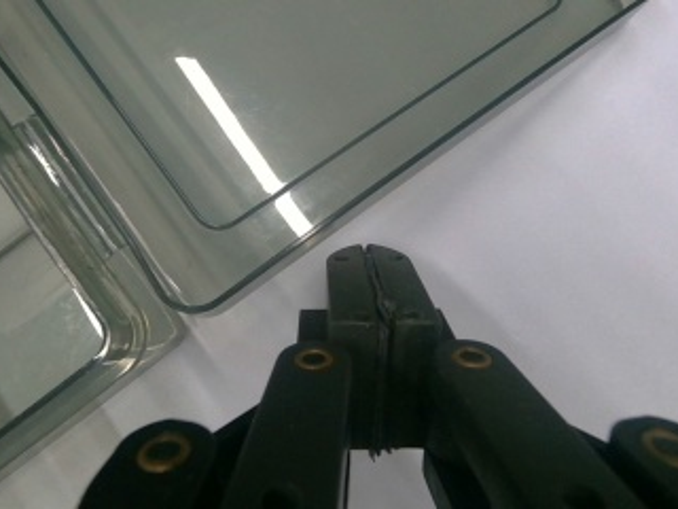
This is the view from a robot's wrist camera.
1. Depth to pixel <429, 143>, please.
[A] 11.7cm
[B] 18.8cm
[A]
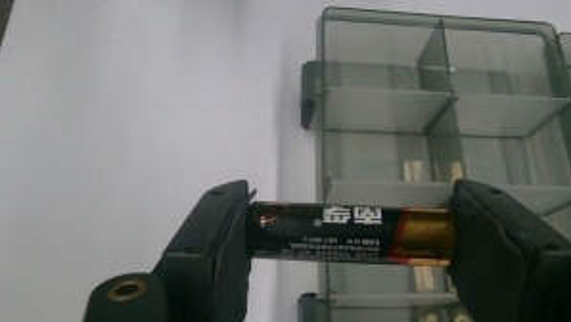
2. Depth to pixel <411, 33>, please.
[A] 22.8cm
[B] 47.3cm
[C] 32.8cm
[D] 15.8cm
[A]
